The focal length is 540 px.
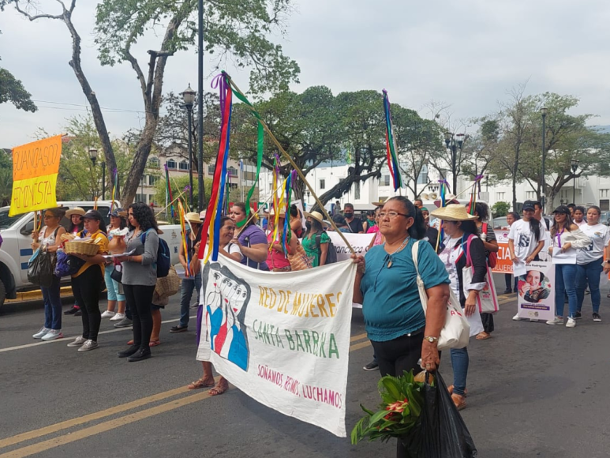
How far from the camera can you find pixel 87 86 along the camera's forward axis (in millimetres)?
18328

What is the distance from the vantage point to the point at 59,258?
265 inches

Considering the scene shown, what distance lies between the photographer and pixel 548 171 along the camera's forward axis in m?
49.7

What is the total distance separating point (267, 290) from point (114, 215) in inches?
216

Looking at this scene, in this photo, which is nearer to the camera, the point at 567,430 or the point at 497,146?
the point at 567,430

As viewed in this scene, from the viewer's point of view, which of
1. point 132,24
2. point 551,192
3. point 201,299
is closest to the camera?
point 201,299

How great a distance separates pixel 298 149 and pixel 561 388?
34329 millimetres

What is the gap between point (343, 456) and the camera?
3.60 m

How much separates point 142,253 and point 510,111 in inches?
1479

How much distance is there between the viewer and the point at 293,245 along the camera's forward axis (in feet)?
23.6

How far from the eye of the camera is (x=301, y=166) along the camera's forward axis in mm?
38406

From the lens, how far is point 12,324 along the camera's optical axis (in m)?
8.45

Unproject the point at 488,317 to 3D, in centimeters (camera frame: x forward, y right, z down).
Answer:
(714, 240, 117)

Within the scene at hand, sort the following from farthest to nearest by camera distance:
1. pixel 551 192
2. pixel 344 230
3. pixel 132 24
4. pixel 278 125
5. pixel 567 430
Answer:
pixel 551 192 > pixel 278 125 > pixel 132 24 > pixel 344 230 > pixel 567 430

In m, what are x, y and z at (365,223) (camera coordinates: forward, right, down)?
(14.95, 1.67, -0.16)

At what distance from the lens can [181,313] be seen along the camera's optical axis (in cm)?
769

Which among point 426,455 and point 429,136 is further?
point 429,136

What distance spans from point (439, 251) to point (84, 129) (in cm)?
3659

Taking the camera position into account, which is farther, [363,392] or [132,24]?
[132,24]

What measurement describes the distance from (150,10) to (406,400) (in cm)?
1813

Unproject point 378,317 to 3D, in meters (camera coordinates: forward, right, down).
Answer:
(3.23, 0.44, 0.52)

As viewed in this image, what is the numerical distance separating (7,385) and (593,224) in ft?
26.6

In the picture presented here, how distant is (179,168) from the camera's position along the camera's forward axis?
235 feet
